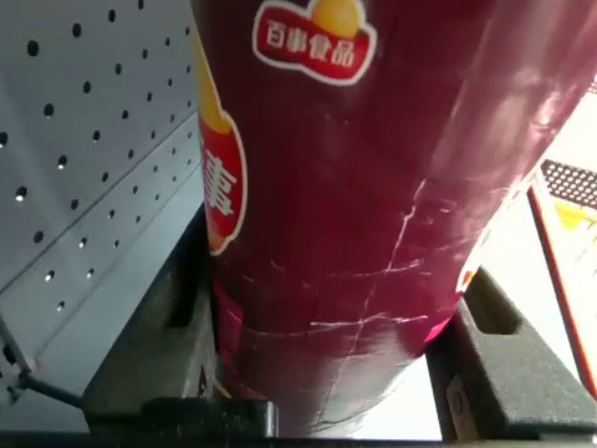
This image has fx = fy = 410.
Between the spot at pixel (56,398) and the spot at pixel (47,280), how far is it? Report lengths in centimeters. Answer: approx 6.0 centimeters
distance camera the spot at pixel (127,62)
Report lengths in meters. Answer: The depth is 0.202 meters.
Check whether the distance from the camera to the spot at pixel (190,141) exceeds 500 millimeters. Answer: no
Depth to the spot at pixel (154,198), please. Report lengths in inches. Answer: The camera is 10.6 inches from the spot at pixel (154,198).
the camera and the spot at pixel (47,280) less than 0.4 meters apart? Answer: yes
